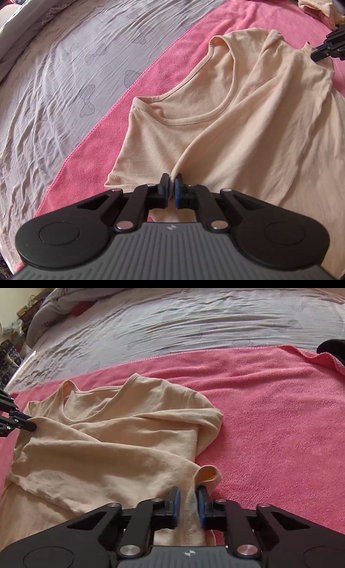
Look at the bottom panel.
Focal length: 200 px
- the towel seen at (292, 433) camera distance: 18.1cm
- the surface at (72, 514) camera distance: 19.9cm
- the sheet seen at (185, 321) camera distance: 37.3cm
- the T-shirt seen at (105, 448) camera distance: 20.8cm
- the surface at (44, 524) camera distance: 20.4cm
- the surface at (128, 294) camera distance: 63.9cm
